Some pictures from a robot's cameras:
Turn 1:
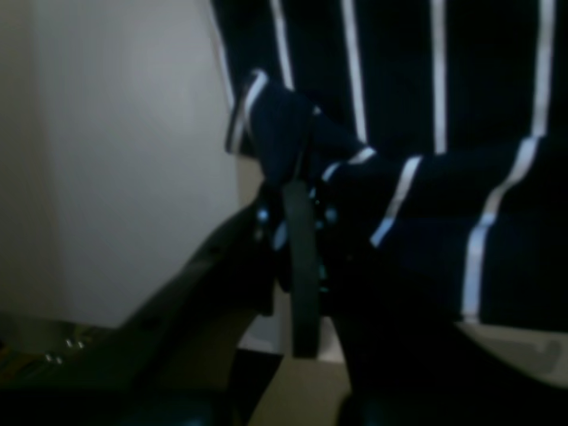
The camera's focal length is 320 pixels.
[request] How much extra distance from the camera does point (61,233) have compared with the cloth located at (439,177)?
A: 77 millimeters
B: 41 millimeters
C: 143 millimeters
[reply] C
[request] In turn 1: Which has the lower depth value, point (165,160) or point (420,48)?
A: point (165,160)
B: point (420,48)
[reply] B
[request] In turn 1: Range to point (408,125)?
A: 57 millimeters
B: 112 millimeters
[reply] B
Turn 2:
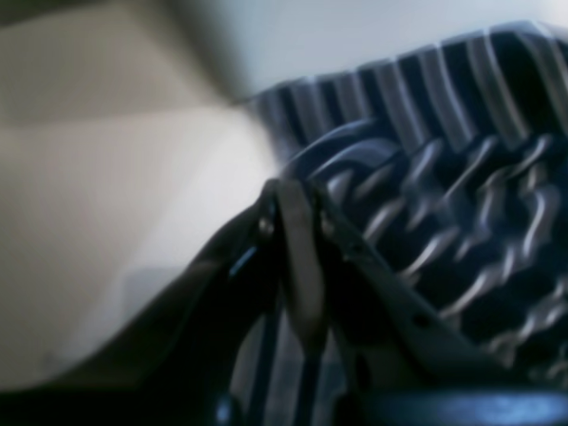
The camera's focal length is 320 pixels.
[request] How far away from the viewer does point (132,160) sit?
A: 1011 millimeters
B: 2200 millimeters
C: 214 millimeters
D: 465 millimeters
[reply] C
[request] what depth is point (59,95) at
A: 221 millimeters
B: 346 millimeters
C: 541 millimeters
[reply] A
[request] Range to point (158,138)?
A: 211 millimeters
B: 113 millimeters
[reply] A
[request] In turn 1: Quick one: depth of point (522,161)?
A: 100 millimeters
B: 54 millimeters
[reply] A
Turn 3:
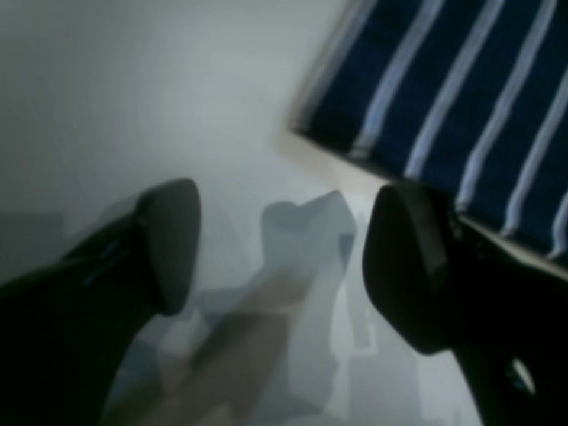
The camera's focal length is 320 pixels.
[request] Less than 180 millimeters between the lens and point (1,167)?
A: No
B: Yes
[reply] B
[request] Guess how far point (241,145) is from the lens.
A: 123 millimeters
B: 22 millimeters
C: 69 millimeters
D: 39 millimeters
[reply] A
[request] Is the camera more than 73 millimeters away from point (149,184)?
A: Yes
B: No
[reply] A
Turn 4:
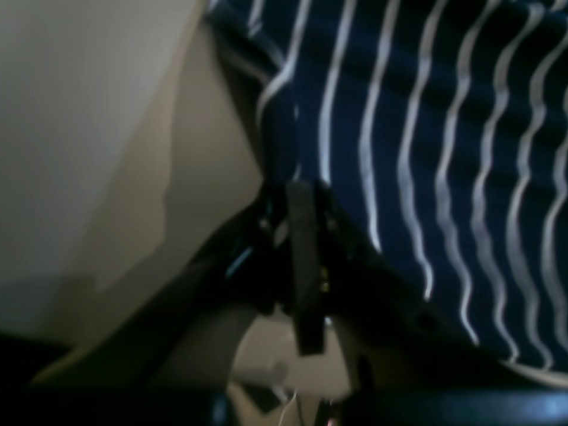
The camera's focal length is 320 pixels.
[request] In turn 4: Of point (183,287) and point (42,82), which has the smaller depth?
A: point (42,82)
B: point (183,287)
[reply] B
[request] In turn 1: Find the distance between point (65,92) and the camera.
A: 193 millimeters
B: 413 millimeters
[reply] A
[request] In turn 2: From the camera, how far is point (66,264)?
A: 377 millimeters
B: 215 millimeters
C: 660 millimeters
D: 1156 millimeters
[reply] B
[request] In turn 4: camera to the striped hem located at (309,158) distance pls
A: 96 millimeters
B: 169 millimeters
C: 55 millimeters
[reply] B
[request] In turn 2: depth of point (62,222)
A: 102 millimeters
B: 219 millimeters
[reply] B
